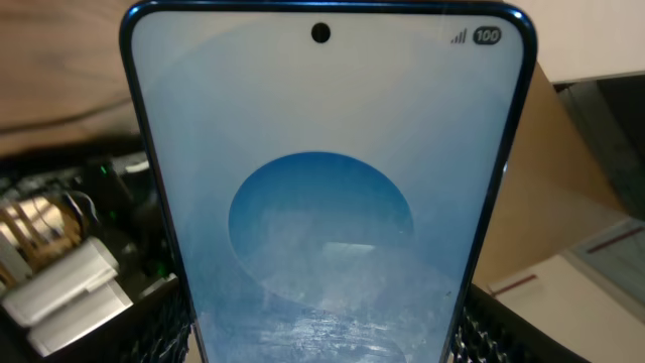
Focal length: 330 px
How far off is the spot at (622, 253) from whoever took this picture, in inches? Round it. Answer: 73 inches
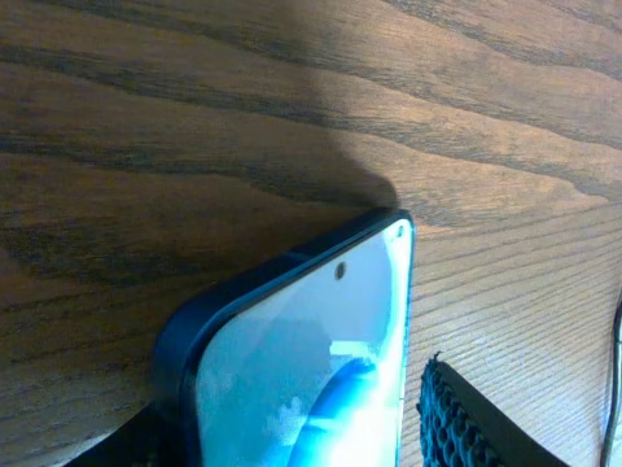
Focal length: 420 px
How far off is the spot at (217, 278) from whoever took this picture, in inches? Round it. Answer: 4 inches
